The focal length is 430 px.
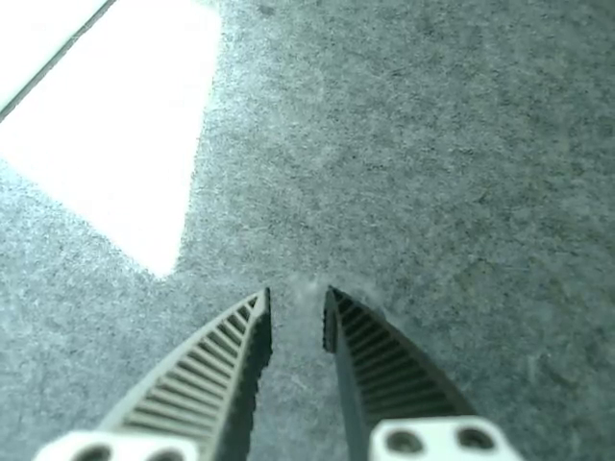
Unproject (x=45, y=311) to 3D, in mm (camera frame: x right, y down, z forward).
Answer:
(-114, 35, 191)

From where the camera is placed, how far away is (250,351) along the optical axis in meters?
0.110

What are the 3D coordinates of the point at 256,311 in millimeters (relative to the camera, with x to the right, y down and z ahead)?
(-14, 23, 125)

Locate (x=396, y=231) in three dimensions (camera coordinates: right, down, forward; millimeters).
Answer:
(42, 0, 201)

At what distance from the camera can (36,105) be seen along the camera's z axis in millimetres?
232

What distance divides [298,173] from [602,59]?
180mm

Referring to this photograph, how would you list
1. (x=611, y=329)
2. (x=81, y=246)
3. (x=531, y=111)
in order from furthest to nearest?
(x=531, y=111) → (x=81, y=246) → (x=611, y=329)

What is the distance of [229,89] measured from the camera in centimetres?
23.4

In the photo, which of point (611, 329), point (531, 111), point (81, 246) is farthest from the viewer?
point (531, 111)

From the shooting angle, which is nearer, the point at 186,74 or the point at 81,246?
the point at 81,246

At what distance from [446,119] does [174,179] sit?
141 mm

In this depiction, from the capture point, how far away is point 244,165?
0.711ft

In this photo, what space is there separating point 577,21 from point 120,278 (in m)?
0.283

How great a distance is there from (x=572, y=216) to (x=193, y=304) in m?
0.177

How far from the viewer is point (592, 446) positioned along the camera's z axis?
16.6 centimetres

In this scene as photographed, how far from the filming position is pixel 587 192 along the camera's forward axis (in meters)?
0.207

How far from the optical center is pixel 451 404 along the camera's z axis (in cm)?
8.4

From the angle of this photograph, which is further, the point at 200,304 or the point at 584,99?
the point at 584,99

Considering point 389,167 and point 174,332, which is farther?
point 389,167

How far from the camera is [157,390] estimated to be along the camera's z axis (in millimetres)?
94

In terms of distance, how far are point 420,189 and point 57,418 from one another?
0.606 feet

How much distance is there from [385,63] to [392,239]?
10.4 centimetres

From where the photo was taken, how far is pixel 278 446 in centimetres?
16.9
